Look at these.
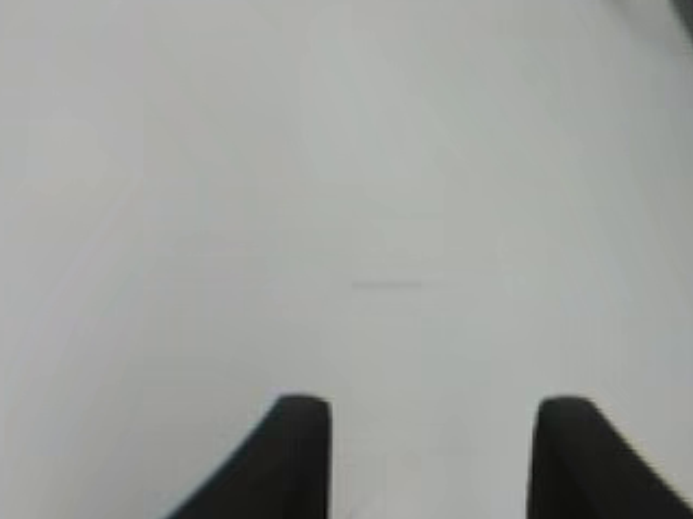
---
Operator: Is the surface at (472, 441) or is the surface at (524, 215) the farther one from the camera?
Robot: the surface at (524, 215)
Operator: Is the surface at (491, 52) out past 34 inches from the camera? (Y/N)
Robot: N
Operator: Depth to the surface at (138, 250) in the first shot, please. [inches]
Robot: 17 inches
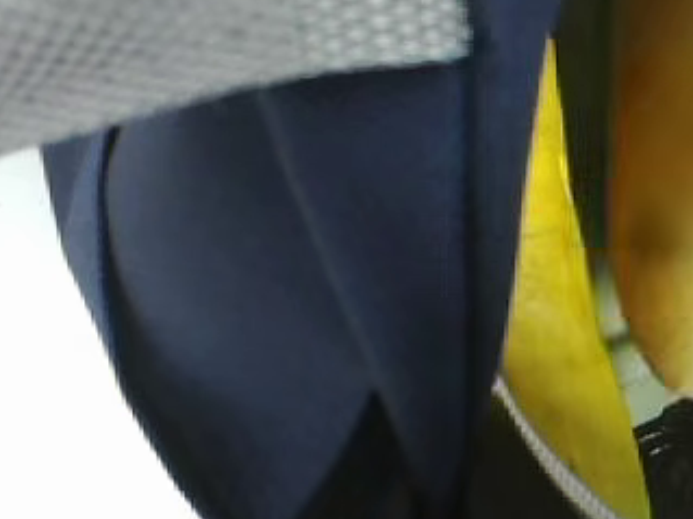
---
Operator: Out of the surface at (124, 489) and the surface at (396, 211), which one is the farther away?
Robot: the surface at (124, 489)
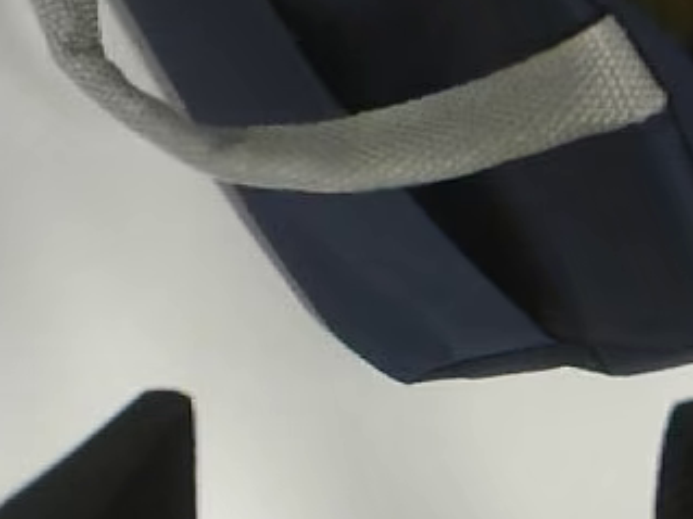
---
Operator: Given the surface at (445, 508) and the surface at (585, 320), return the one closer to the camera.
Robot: the surface at (585, 320)
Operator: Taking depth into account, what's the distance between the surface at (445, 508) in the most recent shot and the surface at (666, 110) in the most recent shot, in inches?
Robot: 9 inches
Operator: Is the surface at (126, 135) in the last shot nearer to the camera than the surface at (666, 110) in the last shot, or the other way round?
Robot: the surface at (666, 110) in the last shot
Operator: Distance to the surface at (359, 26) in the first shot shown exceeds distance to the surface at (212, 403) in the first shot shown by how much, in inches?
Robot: 4 inches
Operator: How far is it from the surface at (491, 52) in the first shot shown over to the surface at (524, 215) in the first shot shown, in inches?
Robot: 4 inches
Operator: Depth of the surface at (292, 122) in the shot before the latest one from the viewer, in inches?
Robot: 4 inches
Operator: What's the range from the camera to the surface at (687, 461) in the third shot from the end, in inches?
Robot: 14 inches
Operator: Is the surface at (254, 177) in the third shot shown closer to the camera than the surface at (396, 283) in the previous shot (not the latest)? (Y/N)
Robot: N
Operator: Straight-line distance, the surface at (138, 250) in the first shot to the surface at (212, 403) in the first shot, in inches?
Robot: 3 inches
